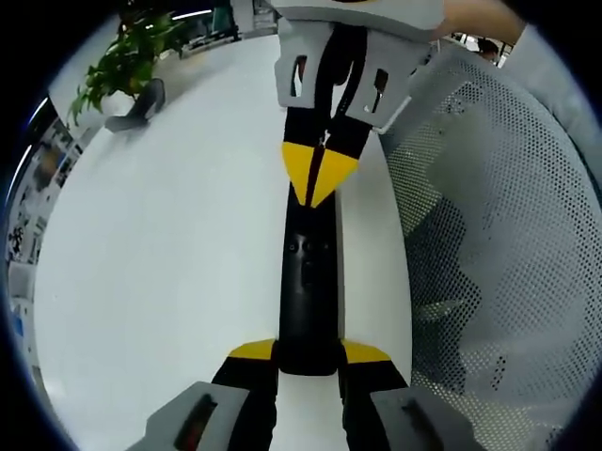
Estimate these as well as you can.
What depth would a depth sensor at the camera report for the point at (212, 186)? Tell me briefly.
The point at (212, 186) sits 0.178 m from the camera.

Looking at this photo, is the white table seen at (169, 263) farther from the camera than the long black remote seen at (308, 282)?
Yes

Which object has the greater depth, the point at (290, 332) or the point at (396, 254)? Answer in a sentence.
Comparing how far the point at (290, 332) and the point at (396, 254) are from the camera, the farther is the point at (396, 254).

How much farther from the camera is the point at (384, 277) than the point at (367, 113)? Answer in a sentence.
From the viewpoint, the point at (384, 277) is farther than the point at (367, 113) by approximately 0.052 m.

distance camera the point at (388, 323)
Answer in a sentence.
The camera sees the point at (388, 323) at a depth of 0.128 m.

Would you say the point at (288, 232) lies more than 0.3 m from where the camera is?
No

